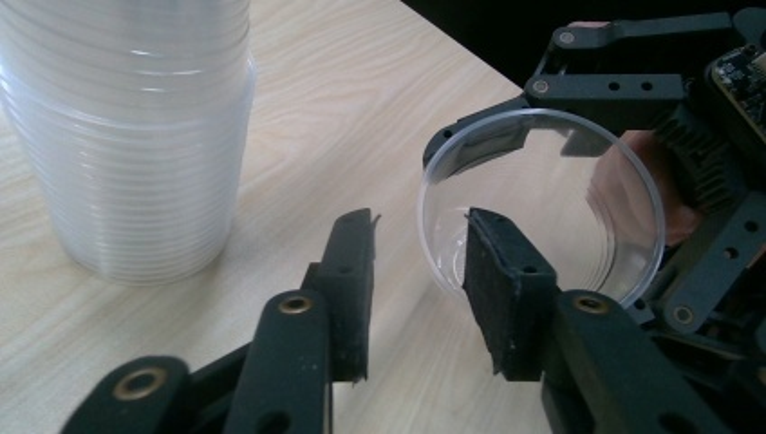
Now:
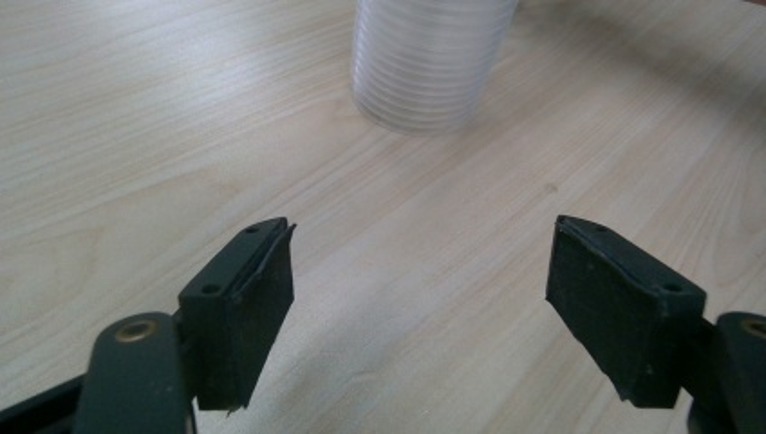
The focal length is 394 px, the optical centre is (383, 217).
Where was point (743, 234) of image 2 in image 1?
[481, 347]
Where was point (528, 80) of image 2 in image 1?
[297, 192]
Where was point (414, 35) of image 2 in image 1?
[104, 200]
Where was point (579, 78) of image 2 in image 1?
[351, 185]
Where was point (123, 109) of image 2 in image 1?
out of view
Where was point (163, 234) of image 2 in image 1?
out of view
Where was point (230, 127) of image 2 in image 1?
out of view
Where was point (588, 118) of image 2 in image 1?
hidden
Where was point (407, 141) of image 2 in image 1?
[133, 295]
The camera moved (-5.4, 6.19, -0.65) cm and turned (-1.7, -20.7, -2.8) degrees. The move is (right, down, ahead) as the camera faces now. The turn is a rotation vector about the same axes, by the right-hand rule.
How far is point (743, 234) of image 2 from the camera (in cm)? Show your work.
Match in image 1: (481, 347)
Lens distortion: small
Without the rotation = (481, 347) rotated by (1.7, 20.7, 2.8) degrees = (645, 365)
Disparity in y = 365 − 234 = 131 px
Pixels from centre = 365 − 217 = 148 px
Depth = (focal length × move down − pixels from centre × move ahead) ÷ disparity = (394 × 6.19 − 148 × (-0.65)) ÷ 131 = (2438.86 − (-96.2)) ÷ 131 = 2535.06 ÷ 131 = 19.4 cm
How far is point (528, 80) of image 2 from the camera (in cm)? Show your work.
Match in image 1: (297, 192)
Lens distortion: small
Without the rotation = (297, 192) rotated by (1.7, 20.7, 2.8) degrees = (443, 180)
Disparity in y = 180 − 80 = 100 px
Pixels from centre = 180 − 217 = -37 px
Depth = (focal length × move down − pixels from centre × move ahead) ÷ disparity = (394 × 6.19 − (-37) × (-0.65)) ÷ 100 = (2438.86 − 24.05) ÷ 100 = 2414.81 ÷ 100 = 24.1 cm
